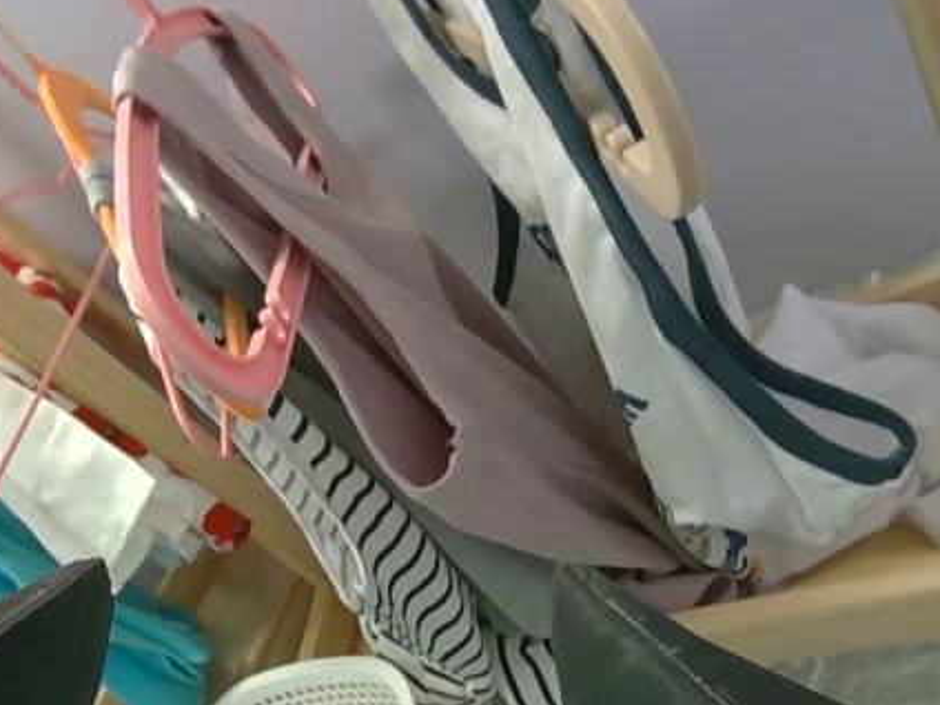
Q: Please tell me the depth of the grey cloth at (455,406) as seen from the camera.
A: 0.394 meters
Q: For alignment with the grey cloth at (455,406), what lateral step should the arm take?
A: 0.049 meters right
